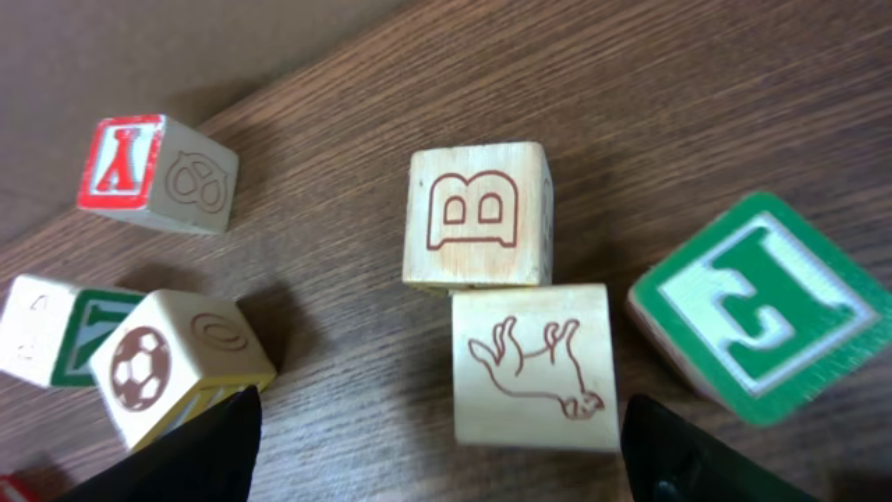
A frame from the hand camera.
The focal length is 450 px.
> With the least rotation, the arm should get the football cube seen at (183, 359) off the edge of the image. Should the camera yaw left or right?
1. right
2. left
1
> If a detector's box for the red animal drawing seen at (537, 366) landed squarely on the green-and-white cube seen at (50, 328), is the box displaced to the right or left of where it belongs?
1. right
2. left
2
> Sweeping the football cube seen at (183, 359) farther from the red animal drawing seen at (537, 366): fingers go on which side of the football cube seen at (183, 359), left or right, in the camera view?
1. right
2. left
1
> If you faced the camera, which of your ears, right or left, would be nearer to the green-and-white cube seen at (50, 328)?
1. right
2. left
1
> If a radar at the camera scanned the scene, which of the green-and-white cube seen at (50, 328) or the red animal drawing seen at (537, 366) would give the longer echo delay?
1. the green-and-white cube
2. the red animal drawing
1
